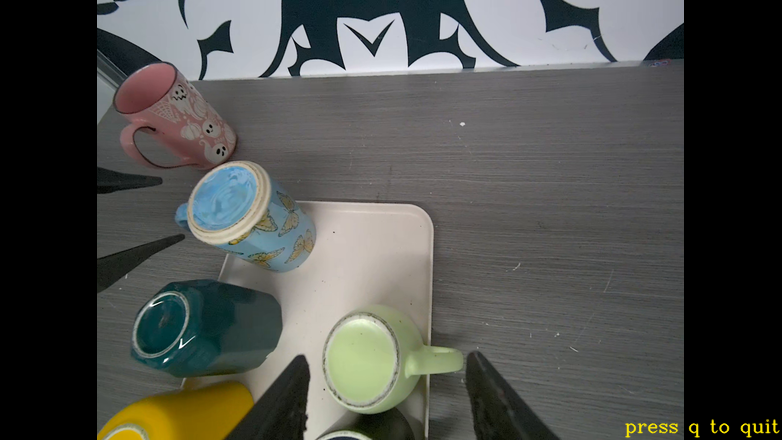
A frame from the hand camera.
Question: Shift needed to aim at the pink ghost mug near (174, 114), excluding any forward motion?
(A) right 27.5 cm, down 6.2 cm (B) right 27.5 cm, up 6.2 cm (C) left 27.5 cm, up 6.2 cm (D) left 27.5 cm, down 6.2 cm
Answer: C

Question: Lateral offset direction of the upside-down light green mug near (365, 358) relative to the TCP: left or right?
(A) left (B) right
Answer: A

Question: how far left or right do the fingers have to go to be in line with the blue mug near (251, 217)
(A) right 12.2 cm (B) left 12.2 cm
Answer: B

